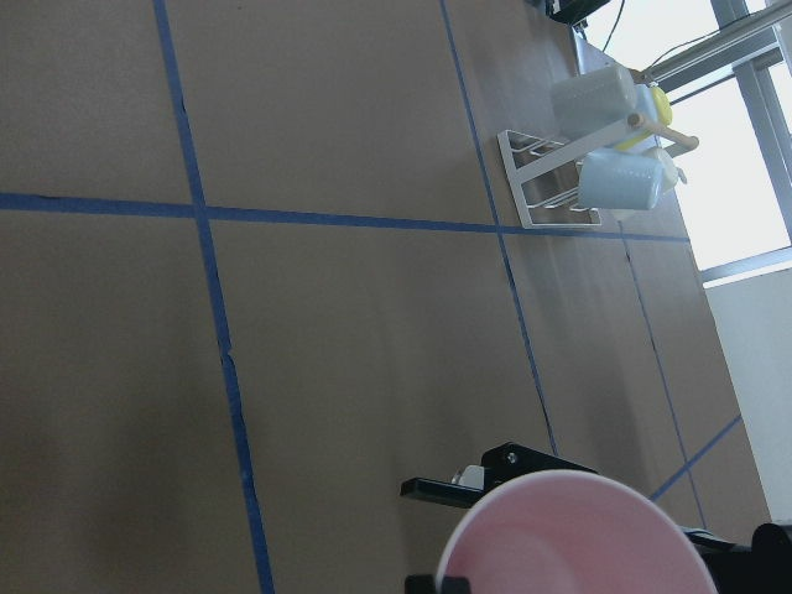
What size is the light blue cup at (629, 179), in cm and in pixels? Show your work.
True size ≈ 9.3 cm
Opposite edges: (580, 177), (662, 182)
Apparent size = √((662 - 580)² + (182 - 177)²) = 82 px
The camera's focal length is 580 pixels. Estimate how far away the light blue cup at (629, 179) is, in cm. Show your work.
Depth = focal length · true size / apparent size = 580 · 9.3 / 82 = 65.8 cm
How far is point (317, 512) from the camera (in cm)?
40.6
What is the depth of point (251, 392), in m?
0.39
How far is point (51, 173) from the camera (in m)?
0.33
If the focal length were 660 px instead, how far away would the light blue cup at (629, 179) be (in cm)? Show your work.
Depth = focal length · true size / apparent size = 660 · 9.3 / 82 = 74.9 cm
